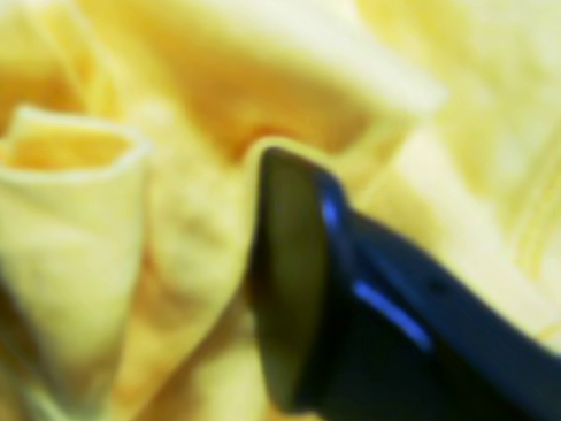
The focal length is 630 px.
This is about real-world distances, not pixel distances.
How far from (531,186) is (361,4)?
0.148 ft

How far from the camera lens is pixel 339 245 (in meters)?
0.09

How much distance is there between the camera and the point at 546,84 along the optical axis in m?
0.13

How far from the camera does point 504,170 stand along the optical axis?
0.12m

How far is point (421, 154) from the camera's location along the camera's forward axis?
119mm

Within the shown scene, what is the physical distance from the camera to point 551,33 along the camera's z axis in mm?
132

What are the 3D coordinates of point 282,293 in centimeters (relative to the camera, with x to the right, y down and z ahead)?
(0.0, 1.3, 9.7)

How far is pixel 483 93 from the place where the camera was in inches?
4.77

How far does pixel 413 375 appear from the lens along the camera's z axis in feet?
0.26

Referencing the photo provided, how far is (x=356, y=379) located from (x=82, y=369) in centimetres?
4.0

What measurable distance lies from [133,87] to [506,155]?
2.53 inches

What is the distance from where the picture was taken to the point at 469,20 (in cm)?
13.0

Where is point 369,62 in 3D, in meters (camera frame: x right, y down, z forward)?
(0.012, -0.022, 0.104)

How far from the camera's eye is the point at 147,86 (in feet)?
0.34

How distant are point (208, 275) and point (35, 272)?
2.9 centimetres

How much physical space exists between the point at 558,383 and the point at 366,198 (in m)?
0.05

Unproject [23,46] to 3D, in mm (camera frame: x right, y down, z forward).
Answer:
(-40, -26, 93)
